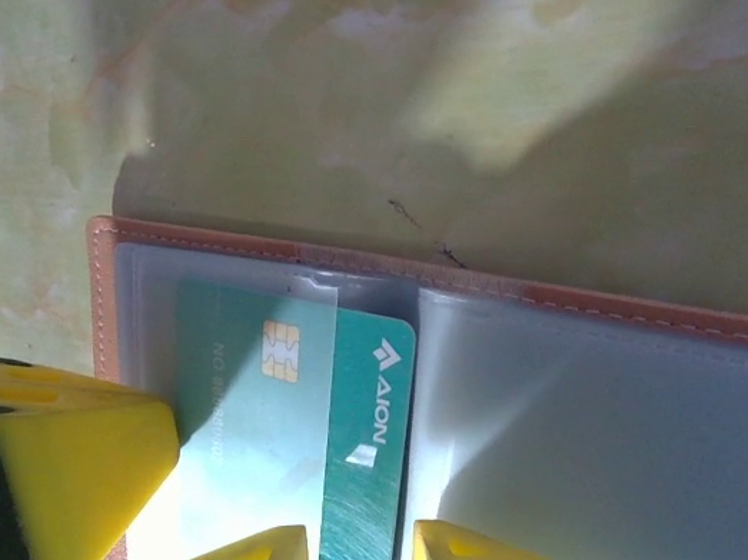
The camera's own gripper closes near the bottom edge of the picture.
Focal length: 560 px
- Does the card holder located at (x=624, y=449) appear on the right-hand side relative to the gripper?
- yes
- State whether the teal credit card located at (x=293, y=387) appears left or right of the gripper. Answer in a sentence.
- The lateral correction needed for the teal credit card located at (x=293, y=387) is to the left.
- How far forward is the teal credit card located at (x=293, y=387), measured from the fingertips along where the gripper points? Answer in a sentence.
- For the fingertips to be even with the teal credit card located at (x=293, y=387), the arm must advance 24 millimetres.
